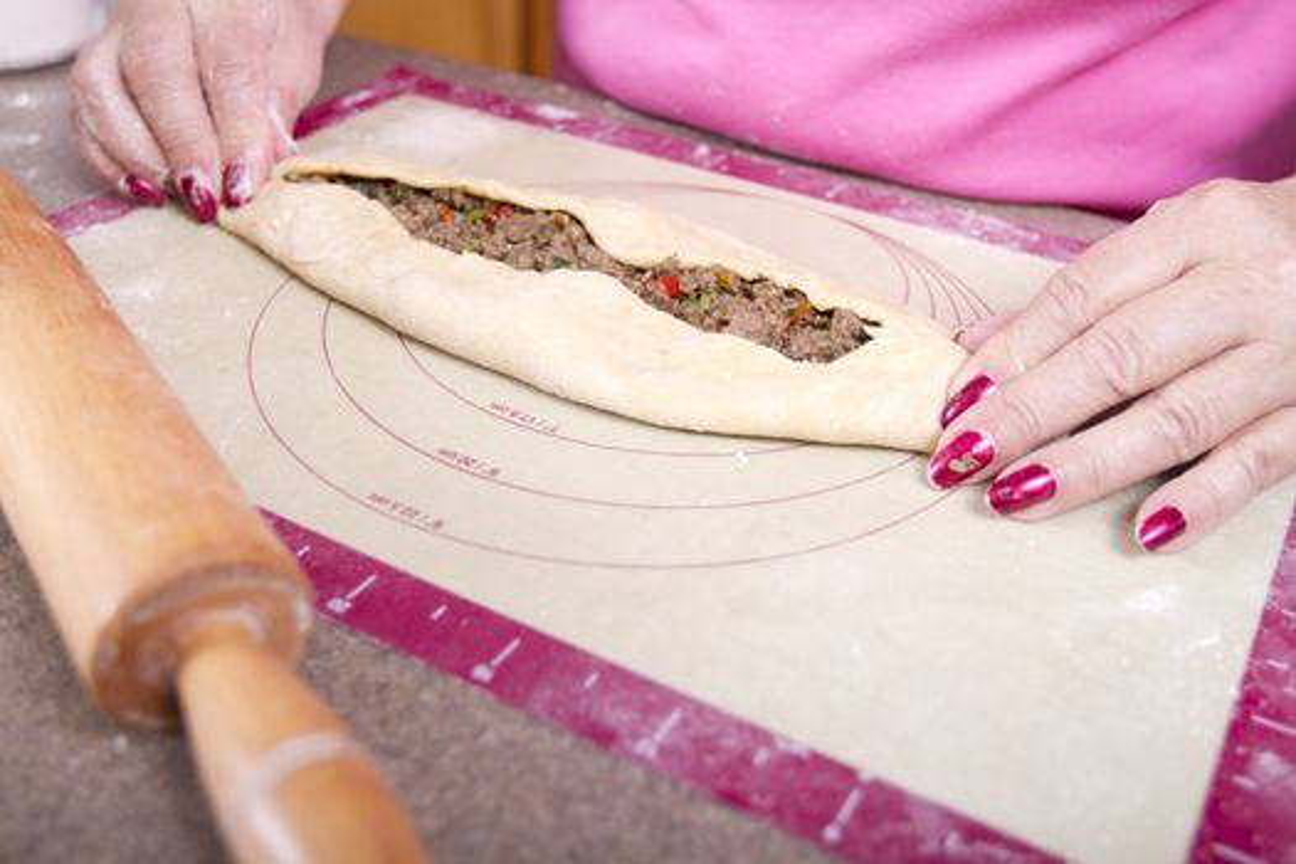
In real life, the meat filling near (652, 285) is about 17.6 cm long.
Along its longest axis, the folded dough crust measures 22.3 cm.
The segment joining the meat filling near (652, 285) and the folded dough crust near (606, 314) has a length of 2.6 cm.
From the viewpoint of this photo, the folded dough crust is 55.4 cm away.
